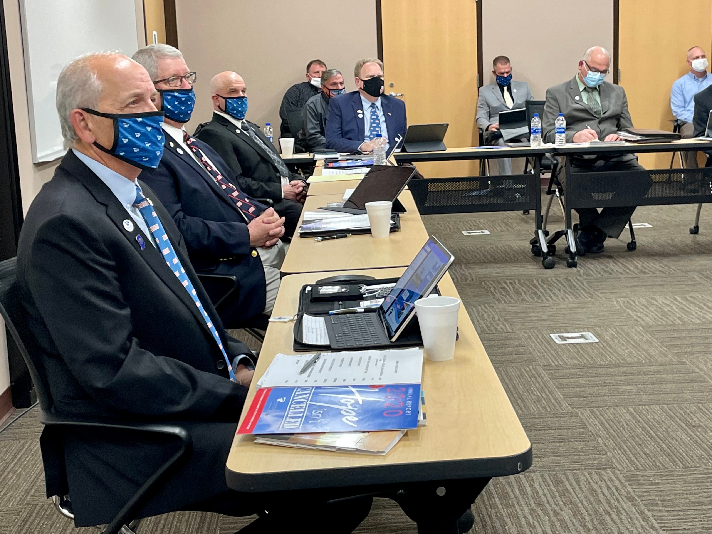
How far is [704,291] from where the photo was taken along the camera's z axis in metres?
4.32

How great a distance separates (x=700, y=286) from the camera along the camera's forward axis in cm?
444

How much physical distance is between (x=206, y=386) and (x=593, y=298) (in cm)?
316

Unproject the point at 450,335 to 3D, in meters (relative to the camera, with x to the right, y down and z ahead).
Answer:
(0.18, 0.13, 1.51)

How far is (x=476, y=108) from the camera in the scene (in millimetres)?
8532

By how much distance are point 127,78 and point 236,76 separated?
227 centimetres

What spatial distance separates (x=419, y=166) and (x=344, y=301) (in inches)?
257

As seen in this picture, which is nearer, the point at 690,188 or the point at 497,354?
the point at 497,354

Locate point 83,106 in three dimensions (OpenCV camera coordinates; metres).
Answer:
(-0.58, -0.34, 1.74)

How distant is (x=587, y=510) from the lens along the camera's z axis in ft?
7.29

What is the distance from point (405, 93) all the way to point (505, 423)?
7598 millimetres

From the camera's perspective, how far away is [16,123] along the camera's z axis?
3.44 meters

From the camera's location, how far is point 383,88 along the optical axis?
23.9ft

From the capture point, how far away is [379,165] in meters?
3.76

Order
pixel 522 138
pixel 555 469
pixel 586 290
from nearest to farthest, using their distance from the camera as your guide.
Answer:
pixel 555 469
pixel 586 290
pixel 522 138

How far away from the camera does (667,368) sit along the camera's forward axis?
3.24 metres

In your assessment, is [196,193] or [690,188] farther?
[690,188]

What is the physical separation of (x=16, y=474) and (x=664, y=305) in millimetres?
3088

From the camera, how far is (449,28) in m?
8.43

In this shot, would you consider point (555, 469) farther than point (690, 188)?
No

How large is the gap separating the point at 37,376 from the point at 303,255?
1.06 metres

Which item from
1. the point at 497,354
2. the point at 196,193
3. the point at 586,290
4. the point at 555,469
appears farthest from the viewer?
the point at 586,290

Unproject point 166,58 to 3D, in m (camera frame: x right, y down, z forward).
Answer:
(-0.70, -0.78, 3.03)
